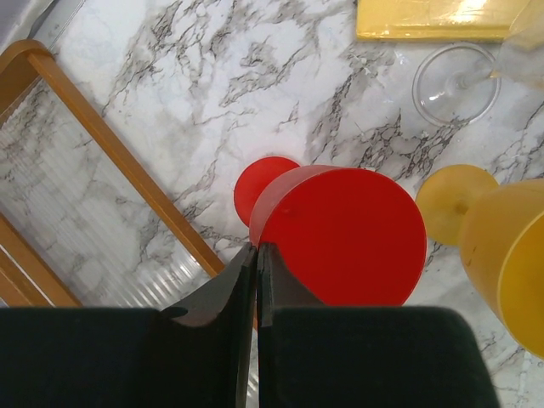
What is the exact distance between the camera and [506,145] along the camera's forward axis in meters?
0.285

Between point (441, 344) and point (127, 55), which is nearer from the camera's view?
point (441, 344)

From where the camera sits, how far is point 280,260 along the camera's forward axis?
118mm

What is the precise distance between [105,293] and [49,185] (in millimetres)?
135

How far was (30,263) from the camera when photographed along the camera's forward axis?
37.0cm

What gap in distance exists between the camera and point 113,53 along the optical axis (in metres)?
0.324

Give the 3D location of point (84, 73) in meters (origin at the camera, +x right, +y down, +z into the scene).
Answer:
(-0.192, -0.136, 0.333)

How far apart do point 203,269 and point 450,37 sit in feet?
1.017

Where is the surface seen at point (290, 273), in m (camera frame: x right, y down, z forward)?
(0.005, 0.020, 0.105)

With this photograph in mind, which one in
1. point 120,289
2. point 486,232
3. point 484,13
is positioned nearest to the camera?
point 486,232

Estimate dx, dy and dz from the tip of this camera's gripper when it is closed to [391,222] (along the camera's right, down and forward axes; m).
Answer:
(0.061, -0.012, 0.005)

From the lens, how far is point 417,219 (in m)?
0.154

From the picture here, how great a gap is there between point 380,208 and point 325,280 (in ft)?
0.139

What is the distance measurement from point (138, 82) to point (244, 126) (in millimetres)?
114

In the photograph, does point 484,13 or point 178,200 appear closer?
point 484,13

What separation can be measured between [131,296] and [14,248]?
140 millimetres

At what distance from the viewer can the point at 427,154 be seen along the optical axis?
0.297m

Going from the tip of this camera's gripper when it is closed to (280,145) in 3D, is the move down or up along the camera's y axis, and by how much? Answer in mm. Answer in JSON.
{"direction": "up", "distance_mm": 78}

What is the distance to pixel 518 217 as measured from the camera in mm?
150

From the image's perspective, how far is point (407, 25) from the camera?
0.267 meters

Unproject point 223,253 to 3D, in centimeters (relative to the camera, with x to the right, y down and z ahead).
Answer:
(-5.4, 4.7, 34.7)

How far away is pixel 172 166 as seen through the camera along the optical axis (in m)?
0.337

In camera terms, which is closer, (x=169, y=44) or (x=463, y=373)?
(x=463, y=373)

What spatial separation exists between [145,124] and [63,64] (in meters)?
0.106

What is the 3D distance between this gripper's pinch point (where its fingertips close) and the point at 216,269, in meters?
0.187

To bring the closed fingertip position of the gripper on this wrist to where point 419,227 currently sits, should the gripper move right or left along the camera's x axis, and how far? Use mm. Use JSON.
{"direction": "right", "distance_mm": 75}

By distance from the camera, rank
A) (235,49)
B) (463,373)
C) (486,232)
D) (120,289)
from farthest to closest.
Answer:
1. (120,289)
2. (235,49)
3. (486,232)
4. (463,373)
